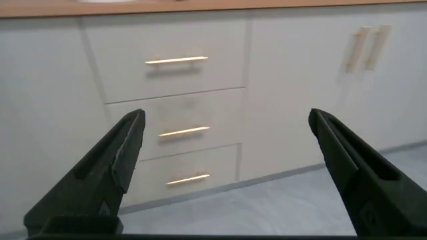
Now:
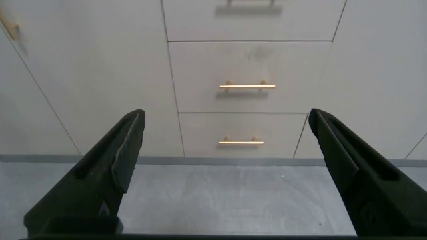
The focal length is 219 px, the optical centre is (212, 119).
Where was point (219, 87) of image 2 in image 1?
[159, 135]
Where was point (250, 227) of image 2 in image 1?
out of view
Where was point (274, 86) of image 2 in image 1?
[208, 127]
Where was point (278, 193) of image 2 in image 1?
[229, 217]
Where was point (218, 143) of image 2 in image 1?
[167, 184]
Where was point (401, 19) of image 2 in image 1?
[286, 67]
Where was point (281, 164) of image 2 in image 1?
[227, 190]
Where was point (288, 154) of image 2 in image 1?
[232, 179]
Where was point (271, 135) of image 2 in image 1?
[213, 166]
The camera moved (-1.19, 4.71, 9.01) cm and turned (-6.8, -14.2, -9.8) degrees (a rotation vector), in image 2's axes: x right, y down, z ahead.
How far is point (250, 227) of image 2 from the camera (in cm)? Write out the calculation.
In image 1: out of view, so can't triangulate
Depth: about 67.7 cm
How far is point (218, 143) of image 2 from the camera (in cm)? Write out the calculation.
In image 1: (167, 184)
Lens distortion: small
With the camera's turn undone = (167, 184) rotated by (6.8, 14.2, 9.8) degrees = (214, 152)
Parallax in y = 152 - 143 = 9 px, too small to triangulate
Depth: about 79.8 cm
